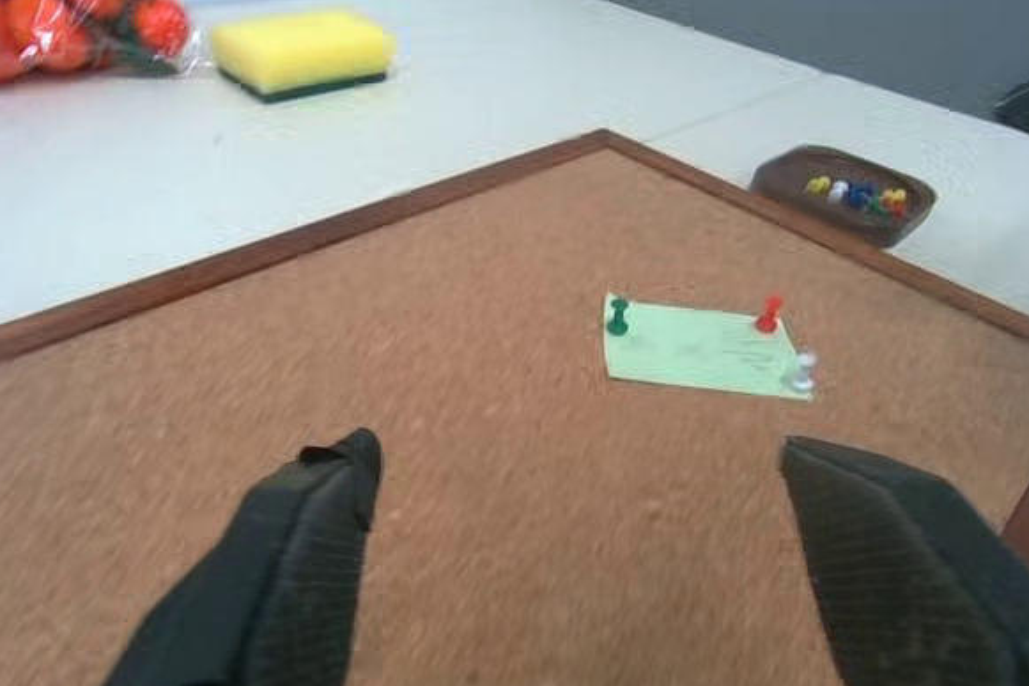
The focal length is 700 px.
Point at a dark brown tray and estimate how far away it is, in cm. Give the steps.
Position in the image: (781, 178)
Edges: (774, 159), (919, 222)
Span in pixels = √((919 - 774)² + (222 - 159)²) = 158 px
Physical span ≈ 9.2 cm
Depth = focal length · physical span / span in pixels = 700 · 9.2 / 158 = 40.8 cm
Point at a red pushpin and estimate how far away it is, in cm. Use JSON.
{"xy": [765, 323], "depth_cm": 27.6}
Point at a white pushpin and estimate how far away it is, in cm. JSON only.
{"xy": [801, 381], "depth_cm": 25.0}
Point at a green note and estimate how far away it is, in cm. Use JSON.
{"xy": [707, 350], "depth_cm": 26.4}
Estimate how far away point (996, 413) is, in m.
0.253
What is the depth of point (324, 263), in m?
0.283
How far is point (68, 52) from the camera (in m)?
0.411
